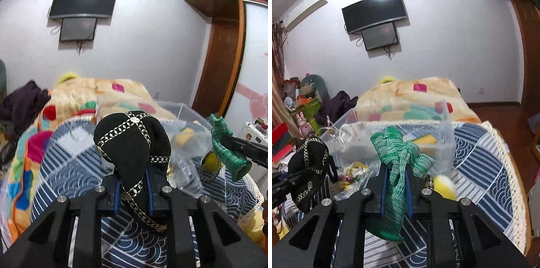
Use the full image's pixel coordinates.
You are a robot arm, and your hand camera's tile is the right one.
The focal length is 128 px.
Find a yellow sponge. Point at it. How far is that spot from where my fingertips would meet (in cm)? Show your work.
Where the fingertips would meet: pixel (395, 172), depth: about 12.9 cm
Yellow sponge: pixel (426, 140), depth: about 21.5 cm
Forward = object depth - fingertip depth = 21.5 - 12.9 = 8.6 cm
Right of the fingertips: about 5.5 cm
Down from the fingertips: about -3.1 cm
Distance = sqrt(forward^2 + right^2 + down^2) = sqrt(8.6^2 + 5.5^2 + (-3.1)^2) = 10.7 cm
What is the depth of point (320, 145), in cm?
18.2
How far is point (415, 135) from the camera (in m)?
0.304
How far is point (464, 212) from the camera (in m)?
0.056
